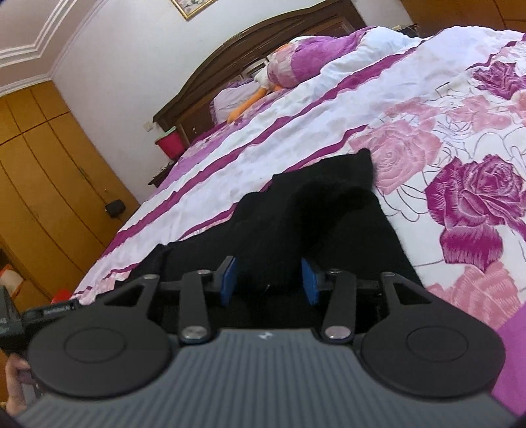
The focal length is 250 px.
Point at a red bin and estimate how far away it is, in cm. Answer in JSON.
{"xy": [171, 145], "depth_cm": 207.0}
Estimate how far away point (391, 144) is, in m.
0.222
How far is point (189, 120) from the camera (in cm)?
205.8
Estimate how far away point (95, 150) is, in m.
2.332
